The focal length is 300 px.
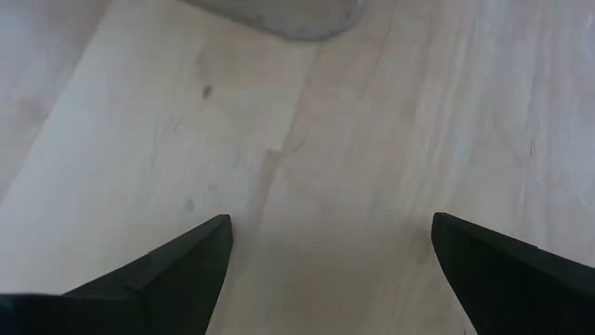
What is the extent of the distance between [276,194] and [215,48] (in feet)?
0.219

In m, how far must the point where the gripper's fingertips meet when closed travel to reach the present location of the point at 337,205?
0.008

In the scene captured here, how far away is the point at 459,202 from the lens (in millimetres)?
114

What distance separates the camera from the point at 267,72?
124mm

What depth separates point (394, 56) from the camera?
127 mm

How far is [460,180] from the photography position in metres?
0.116

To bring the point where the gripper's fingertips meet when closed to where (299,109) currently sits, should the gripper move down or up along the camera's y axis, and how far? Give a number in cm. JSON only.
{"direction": "up", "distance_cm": 4.4}

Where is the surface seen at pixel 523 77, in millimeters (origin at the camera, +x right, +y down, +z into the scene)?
(96, -40, 128)

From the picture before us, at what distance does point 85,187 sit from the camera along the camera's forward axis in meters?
0.110

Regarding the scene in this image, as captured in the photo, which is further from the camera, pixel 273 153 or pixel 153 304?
pixel 273 153

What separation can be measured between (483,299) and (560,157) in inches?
3.16

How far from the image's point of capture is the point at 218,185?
11.2 centimetres

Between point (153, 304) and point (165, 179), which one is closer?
point (153, 304)

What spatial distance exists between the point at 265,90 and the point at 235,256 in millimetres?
65

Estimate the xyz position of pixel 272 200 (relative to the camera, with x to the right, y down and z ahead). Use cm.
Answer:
(-1.0, 1.1, 11.1)

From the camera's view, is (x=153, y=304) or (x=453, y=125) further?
(x=453, y=125)

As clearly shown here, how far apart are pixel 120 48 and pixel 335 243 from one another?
0.385 ft

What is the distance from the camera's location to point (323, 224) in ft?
0.361

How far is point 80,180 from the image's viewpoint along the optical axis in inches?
4.36

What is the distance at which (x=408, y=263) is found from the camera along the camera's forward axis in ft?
0.353

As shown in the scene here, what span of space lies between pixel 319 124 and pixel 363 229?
0.044 meters

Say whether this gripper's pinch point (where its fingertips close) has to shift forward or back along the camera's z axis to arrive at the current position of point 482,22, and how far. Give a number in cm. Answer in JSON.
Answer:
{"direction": "forward", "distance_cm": 2.4}

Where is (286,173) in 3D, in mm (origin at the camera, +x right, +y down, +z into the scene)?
(-5, 1, 114)

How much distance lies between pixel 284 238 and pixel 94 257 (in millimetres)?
67

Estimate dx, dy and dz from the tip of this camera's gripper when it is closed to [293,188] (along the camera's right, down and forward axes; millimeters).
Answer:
(-13, -13, 3)
